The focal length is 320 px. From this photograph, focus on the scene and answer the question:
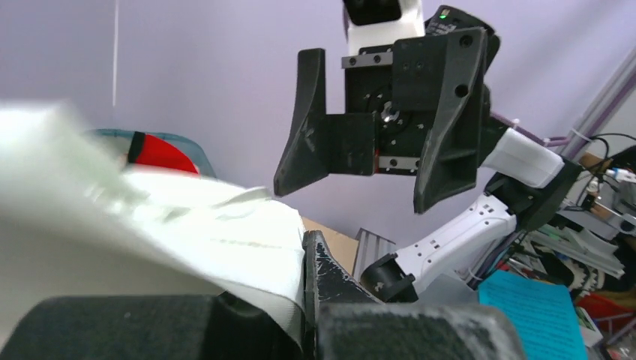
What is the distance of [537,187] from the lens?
0.477 meters

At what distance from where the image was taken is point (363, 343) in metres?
0.031

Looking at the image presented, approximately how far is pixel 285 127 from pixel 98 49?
1.547 ft

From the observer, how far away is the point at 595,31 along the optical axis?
568 mm

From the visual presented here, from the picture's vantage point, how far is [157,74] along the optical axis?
0.793 m

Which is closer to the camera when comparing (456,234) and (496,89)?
(456,234)

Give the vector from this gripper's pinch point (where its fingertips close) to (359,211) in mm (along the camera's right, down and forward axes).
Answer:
(102, 47, 679)

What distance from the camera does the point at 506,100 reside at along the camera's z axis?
64.2 cm

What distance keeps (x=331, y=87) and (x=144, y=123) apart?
522 millimetres

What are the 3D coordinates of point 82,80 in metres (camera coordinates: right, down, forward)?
(-0.556, -0.237, 0.738)

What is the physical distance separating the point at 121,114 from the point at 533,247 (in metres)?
1.433

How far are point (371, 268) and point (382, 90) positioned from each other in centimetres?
34.0

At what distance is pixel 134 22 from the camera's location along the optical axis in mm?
752

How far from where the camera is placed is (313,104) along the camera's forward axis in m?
0.238

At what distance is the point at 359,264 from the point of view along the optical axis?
2.408 feet

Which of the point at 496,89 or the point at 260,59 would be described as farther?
the point at 260,59

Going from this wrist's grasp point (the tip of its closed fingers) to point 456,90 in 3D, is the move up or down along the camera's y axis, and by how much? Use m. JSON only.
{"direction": "up", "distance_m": 0.081}

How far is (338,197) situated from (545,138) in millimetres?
465

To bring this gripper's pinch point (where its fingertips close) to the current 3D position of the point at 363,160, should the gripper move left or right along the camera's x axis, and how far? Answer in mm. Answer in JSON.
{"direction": "right", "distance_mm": 40}

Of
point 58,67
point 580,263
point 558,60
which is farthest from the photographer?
point 580,263

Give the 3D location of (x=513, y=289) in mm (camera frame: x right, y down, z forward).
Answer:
(478, 268, 801)

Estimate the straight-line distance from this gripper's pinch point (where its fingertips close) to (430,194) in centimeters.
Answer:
7.2

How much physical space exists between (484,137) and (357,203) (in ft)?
1.677

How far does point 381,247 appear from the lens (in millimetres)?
812

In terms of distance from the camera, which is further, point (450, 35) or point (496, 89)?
point (496, 89)

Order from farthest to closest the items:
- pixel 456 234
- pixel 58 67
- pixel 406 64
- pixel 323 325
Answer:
pixel 58 67 → pixel 456 234 → pixel 406 64 → pixel 323 325

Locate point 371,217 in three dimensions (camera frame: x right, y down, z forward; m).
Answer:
(0.125, 0.089, 0.828)
